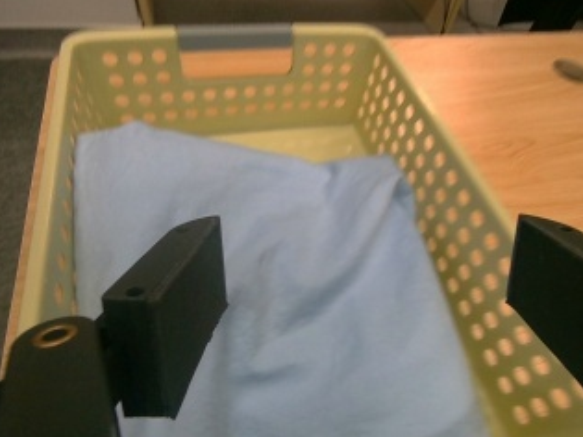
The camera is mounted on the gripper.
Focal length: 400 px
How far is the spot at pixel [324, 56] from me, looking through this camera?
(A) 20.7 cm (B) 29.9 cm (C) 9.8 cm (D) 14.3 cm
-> B
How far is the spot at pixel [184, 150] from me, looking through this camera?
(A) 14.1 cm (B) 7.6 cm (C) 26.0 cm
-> C
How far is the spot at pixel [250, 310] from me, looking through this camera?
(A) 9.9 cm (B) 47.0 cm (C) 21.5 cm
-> C
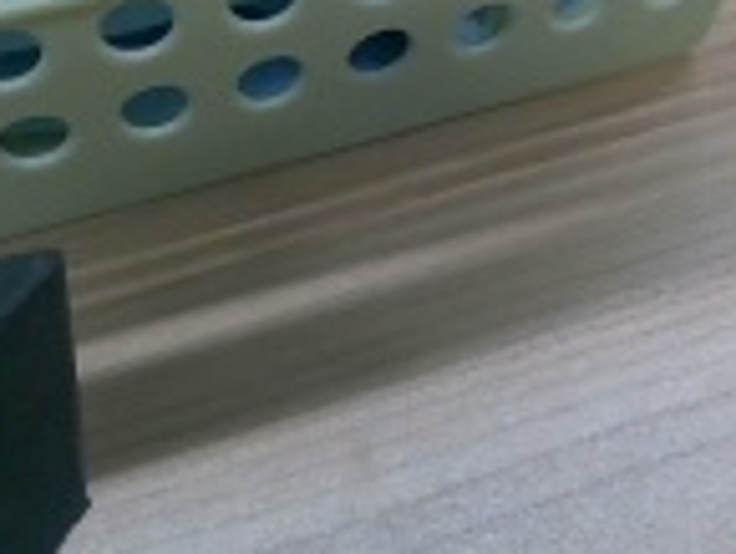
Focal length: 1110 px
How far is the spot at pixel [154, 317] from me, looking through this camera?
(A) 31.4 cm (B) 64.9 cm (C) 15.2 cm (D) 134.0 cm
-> C
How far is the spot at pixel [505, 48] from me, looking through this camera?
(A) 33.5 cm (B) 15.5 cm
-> B
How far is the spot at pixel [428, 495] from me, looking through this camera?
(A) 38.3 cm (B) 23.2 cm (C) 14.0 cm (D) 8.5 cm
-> C
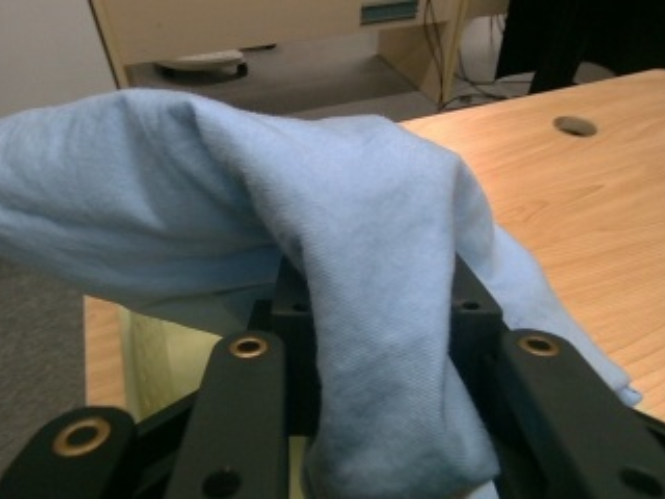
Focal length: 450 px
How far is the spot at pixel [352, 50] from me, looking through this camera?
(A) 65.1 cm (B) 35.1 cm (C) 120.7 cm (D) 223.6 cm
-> D
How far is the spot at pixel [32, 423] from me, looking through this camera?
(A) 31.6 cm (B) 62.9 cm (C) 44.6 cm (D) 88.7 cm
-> D
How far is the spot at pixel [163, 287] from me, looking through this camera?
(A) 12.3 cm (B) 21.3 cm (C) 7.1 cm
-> A
